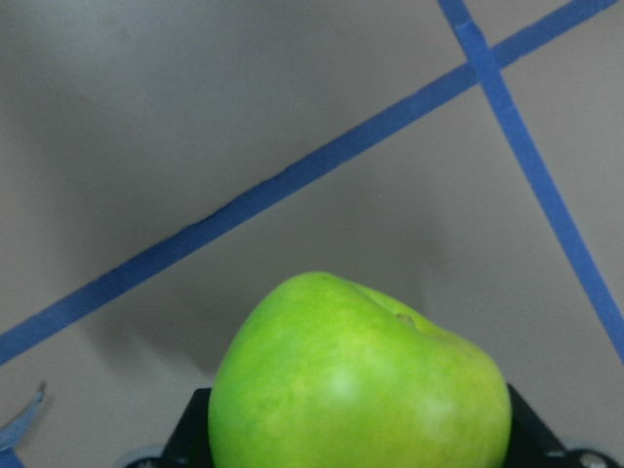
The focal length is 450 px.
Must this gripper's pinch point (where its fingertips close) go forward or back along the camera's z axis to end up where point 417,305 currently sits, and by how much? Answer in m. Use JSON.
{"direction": "forward", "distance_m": 0.023}

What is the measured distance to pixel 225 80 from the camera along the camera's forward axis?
0.171 meters

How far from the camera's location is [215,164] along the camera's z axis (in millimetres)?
172

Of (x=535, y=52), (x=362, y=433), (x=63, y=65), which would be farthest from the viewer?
(x=535, y=52)

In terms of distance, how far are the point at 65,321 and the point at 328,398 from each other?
4.37 inches

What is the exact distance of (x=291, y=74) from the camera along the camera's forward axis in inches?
6.85

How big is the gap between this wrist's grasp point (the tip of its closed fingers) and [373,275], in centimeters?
4.8

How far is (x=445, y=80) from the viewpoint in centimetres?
18.1

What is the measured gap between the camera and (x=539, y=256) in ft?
0.620

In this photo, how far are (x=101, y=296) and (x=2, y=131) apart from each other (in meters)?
0.069

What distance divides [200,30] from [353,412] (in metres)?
0.143

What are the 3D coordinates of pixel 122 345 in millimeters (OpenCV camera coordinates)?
(-72, 41, 170)

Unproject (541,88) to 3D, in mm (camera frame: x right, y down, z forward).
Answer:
(93, -61, 186)

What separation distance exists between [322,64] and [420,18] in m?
0.044

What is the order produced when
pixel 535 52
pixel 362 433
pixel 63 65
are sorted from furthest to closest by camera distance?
pixel 535 52, pixel 63 65, pixel 362 433

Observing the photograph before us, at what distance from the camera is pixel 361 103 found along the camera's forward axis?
0.584 feet

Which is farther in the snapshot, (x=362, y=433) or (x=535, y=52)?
(x=535, y=52)

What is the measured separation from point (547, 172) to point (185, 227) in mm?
148

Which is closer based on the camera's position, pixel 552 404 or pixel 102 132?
pixel 102 132

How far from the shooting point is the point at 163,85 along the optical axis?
0.553 feet

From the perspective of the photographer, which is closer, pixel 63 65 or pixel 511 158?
pixel 63 65

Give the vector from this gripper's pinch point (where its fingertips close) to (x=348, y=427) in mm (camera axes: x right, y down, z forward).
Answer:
(-4, -11, -50)

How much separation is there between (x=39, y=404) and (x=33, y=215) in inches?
2.75

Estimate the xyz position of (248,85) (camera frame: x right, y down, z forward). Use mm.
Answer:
(-25, -57, 172)

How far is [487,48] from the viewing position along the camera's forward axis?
0.600 ft

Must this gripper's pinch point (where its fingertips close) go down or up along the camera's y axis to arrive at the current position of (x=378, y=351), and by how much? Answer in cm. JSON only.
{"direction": "up", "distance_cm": 2.7}

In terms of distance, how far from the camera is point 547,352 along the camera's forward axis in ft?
0.628
